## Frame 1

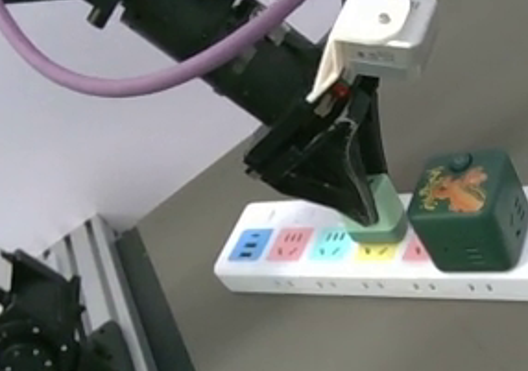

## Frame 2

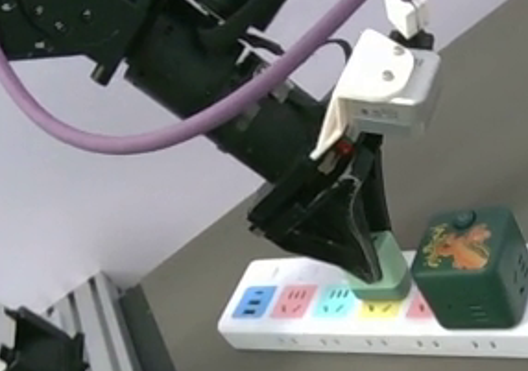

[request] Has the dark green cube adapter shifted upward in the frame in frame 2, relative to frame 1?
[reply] no
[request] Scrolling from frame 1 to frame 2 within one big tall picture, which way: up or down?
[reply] up
